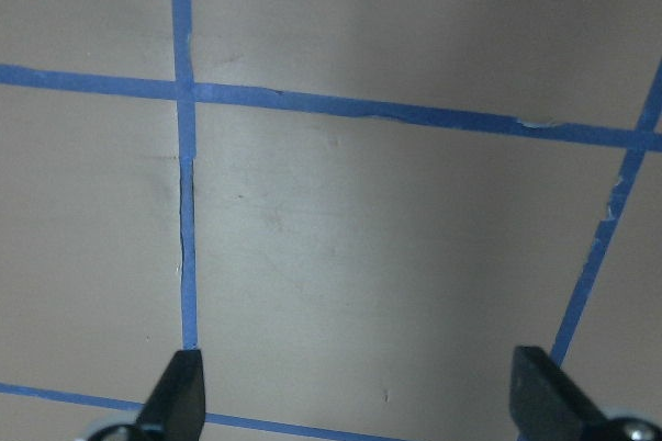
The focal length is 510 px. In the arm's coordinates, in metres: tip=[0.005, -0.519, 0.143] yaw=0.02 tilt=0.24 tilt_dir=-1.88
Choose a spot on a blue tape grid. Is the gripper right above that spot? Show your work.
Blue tape grid: at (638, 140)
Where the gripper would land: (364, 196)
Error right in the picture ≈ 0.141 m
Error up in the picture ≈ 0.032 m
Picture right, in the arm's axes = (cos(yaw), sin(yaw)) = (cos(0.02), sin(0.02)) = (1.000, 0.020)
Picture up, in the arm's axes = (-sin(yaw), cos(yaw)) = (-0.020, 1.000)
Move = error right · picture right + error up · picture up = 0.141 · (1.000, 0.020) + 0.032 · (-0.020, 1.000) = (0.140, 0.035) m
Goal = tip + move = (0.005, -0.519) + (0.140, 0.035) = (0.145, -0.484) m
Distance to move = √(0.140² + 0.035²) = 0.144 m
Lined up (within 0.02 m)? 0.144 ≥ 0.02, so no
